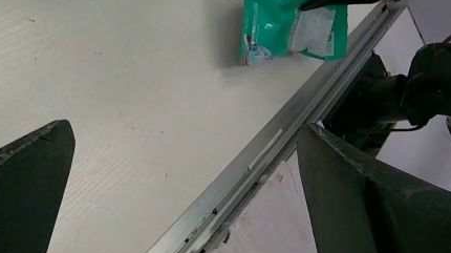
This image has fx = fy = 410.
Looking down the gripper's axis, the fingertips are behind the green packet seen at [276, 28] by 0.23 m.
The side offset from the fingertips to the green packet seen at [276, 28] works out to 0.08 m right.
